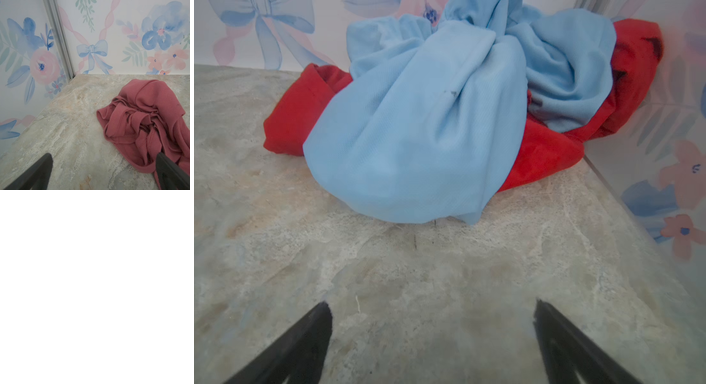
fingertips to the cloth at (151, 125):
13 cm
